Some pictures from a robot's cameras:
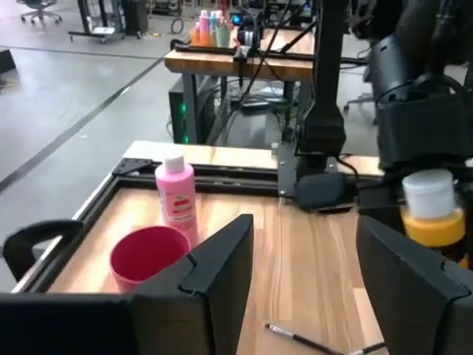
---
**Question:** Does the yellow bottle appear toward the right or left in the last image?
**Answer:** right

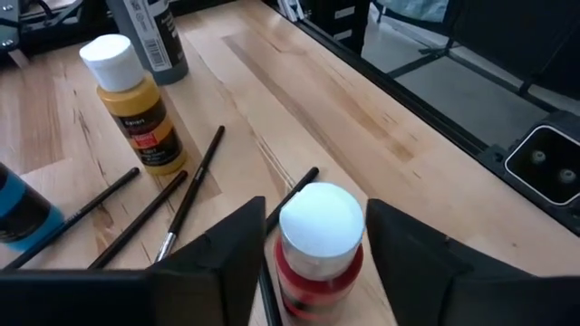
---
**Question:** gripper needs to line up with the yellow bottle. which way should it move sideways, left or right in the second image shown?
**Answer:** left

